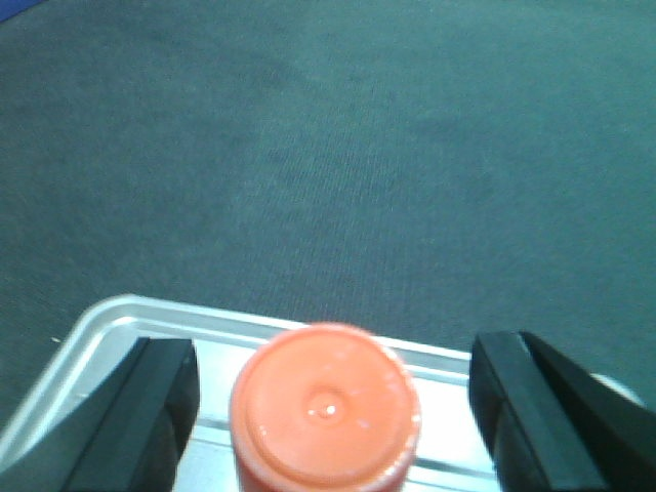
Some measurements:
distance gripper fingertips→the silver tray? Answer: around 9.9cm
